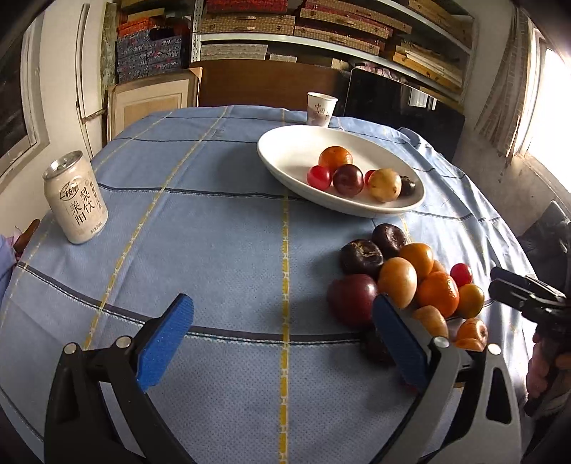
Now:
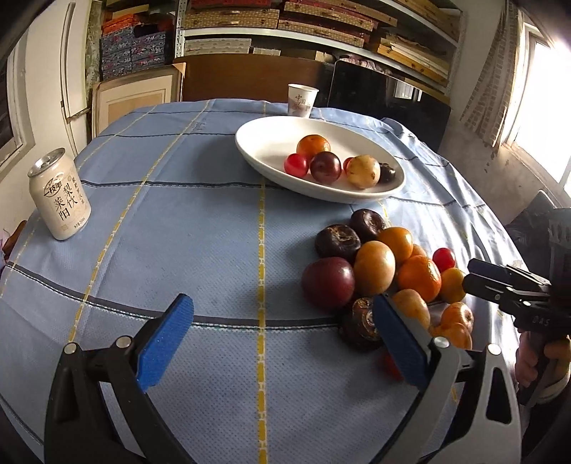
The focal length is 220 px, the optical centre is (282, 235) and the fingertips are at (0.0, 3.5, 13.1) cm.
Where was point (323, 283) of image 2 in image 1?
[348, 300]
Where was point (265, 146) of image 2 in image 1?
[287, 156]
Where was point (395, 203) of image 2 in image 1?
[415, 217]
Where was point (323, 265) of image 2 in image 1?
[349, 281]
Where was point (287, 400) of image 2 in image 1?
[309, 413]
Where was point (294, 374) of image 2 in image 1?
[316, 388]
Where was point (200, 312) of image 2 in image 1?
[224, 325]
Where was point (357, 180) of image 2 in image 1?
[379, 194]
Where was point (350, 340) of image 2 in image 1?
[372, 356]
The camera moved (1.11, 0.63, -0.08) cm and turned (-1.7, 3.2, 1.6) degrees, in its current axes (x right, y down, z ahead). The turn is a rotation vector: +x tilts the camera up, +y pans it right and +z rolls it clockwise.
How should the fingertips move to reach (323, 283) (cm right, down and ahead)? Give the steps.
Match in image 1: (348, 300)
Lens distortion: too large to triangulate
Estimated depth ~ 14.7 cm
Right of the camera = (x - centre x) * depth / focal length = (323 - 282) * 14.7 / 220 = 2.7 cm
Down from the camera = (y - centre y) * depth / focal length = (283 - 235) * 14.7 / 220 = 3.2 cm
From the fingertips = (right, down, depth) - fingertips = (2.7, 3.2, 14.7) - (0.0, 3.5, 13.1) = (2.7, -0.3, 1.6) cm
Between the fingers? no
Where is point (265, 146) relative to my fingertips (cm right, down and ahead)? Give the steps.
Match in image 1: (287, 156)
Lens distortion: small
With the camera's turn undone = (287, 156) rotated by (1.7, -3.2, -1.6) degrees = (272, 149)
Shift in x = 272 - 265 = 7 px, too small to triangulate
Estimated depth ~ 32.1 cm
Right of the camera ~ -2.6 cm
Down from the camera ~ -13.9 cm
From the fingertips = (right, down, depth) - fingertips = (-2.6, -13.9, 32.1) - (0.0, 3.5, 13.1) = (-2.6, -17.4, 19.0) cm
Between the fingers? no
